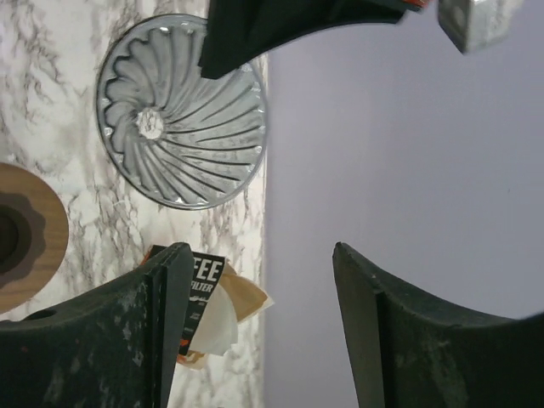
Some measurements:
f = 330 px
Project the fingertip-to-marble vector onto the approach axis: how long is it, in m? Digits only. 0.300
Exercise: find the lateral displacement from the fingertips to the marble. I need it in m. left by 0.239
